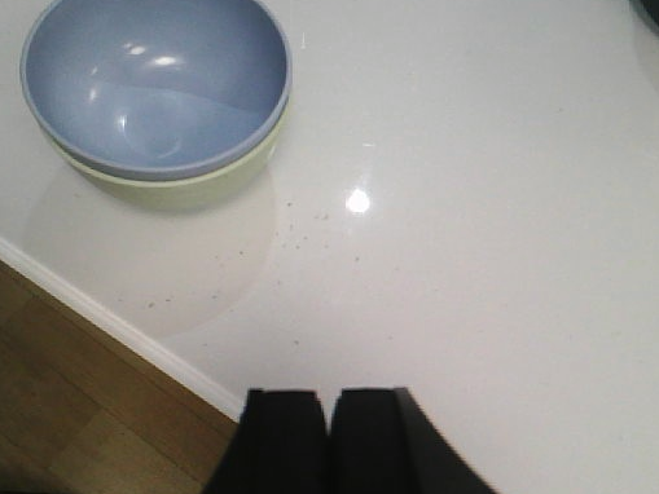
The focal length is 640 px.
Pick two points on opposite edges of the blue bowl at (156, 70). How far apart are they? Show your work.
Actual span: about 13.1 cm
Edges: (21, 75), (290, 75)
Span in the image = 290 - 21 = 269 px
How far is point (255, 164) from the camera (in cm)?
33.9
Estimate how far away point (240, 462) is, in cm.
8.9
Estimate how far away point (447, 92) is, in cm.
41.7
